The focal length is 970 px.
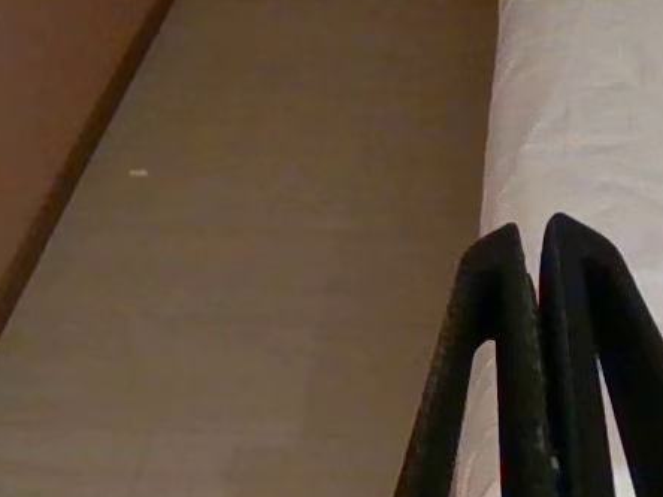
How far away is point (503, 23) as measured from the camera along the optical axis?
913mm

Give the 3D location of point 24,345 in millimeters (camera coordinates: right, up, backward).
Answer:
(-421, -137, -1411)

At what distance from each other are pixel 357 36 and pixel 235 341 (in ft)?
2.500

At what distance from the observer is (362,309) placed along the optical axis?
1.380 m

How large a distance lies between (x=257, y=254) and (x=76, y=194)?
34.9 centimetres

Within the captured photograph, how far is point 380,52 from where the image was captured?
1.834 m

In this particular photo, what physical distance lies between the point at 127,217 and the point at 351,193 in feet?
1.156

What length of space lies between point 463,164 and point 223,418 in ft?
1.931

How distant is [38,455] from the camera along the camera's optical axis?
1.270 m

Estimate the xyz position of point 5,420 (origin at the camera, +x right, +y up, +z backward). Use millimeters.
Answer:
(-419, -225, -1317)

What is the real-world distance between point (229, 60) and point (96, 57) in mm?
254

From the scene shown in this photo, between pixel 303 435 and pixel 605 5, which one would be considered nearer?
pixel 605 5

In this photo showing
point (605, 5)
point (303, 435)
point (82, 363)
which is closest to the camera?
point (605, 5)

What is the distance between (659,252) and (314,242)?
3.022 ft

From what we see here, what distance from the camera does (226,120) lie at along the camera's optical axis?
5.697ft

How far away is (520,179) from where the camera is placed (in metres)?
0.705

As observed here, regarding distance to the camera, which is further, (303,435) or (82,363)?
(82,363)

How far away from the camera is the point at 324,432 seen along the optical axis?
1.240m

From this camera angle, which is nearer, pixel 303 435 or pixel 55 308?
pixel 303 435

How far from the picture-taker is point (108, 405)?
4.319 ft

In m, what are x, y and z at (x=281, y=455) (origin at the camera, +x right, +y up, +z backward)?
(-0.059, -0.260, -1.222)

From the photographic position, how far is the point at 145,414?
1296mm

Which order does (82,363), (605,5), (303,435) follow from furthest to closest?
(82,363)
(303,435)
(605,5)
